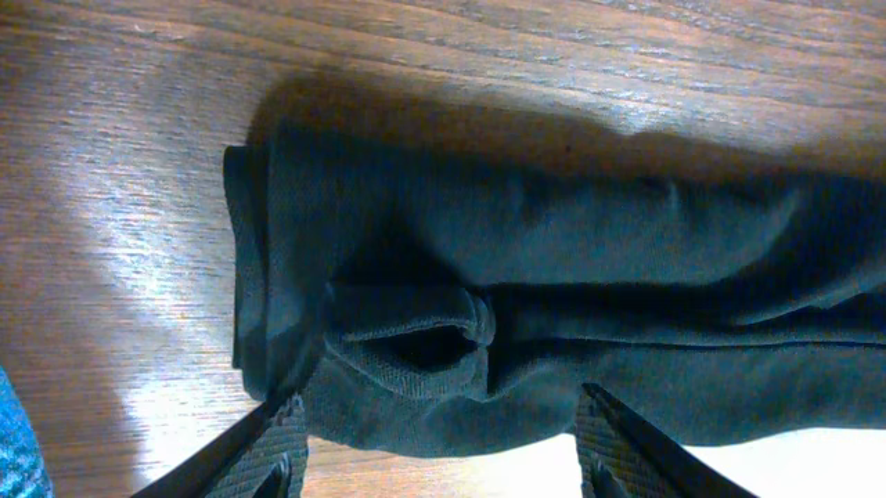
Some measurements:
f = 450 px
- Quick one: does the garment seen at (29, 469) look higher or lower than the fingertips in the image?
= lower
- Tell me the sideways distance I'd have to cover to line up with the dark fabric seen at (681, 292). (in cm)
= right: 7.7
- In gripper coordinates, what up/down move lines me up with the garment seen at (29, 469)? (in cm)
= down: 5.5
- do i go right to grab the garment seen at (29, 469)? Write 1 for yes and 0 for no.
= 0
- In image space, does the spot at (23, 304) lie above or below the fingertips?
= above
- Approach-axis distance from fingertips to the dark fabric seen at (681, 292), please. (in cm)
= 5.3
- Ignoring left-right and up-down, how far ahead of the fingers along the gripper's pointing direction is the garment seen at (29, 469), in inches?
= 1.1
